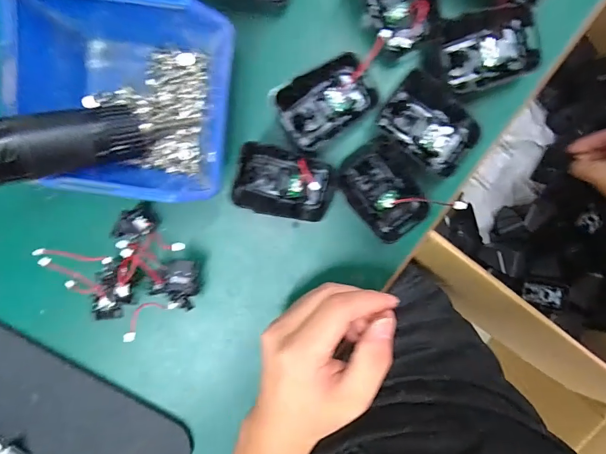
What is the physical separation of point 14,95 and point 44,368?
0.706 feet

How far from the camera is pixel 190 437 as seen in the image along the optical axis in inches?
12.65

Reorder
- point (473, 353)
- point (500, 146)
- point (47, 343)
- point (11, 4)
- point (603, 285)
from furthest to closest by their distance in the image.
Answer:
point (500, 146)
point (603, 285)
point (473, 353)
point (47, 343)
point (11, 4)

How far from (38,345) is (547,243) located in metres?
0.656

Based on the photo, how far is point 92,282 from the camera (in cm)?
28.6

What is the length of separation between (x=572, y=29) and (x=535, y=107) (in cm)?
40.7

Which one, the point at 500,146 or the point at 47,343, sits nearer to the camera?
the point at 47,343

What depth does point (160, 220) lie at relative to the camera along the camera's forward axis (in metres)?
0.291

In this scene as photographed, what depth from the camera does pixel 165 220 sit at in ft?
0.954

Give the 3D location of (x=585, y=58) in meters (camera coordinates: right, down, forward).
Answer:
(0.415, -0.247, 0.533)

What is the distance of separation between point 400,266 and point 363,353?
0.078 metres

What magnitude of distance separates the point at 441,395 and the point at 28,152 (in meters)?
0.360

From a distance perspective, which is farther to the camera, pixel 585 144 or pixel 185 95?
pixel 585 144

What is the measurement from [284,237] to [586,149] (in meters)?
0.409

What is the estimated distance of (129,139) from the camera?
23.9 cm

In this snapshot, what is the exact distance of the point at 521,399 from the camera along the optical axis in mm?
362

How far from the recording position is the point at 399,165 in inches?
10.54

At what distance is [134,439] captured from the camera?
323 millimetres

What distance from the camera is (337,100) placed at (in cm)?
26.0

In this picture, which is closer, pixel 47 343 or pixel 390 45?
pixel 390 45

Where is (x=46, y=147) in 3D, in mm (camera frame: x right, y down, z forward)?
(-136, -42, 209)

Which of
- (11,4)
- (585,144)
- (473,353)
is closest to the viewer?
(11,4)

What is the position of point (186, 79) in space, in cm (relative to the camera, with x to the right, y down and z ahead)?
(-8.0, -10.2, 26.6)
